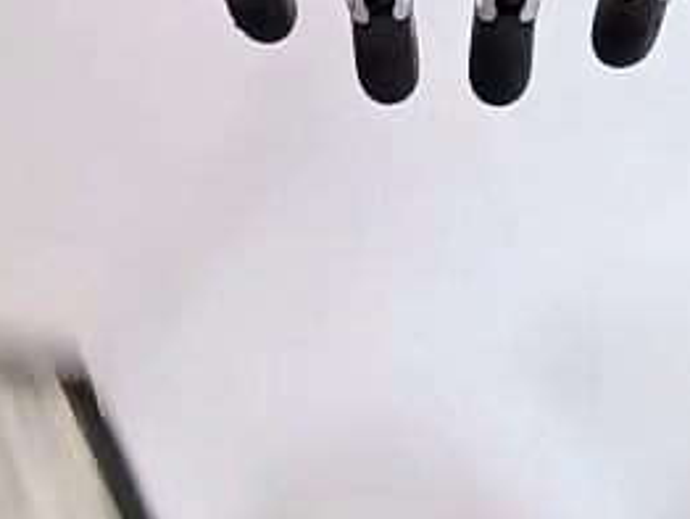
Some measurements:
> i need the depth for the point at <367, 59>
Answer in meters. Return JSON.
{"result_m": 0.179}
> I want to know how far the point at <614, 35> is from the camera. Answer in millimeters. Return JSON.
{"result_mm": 211}
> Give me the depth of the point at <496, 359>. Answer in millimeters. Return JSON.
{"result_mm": 810}
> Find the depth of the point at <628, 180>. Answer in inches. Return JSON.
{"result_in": 32.6}
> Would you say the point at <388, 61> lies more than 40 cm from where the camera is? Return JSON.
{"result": false}
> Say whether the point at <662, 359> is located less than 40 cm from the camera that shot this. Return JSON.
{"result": false}
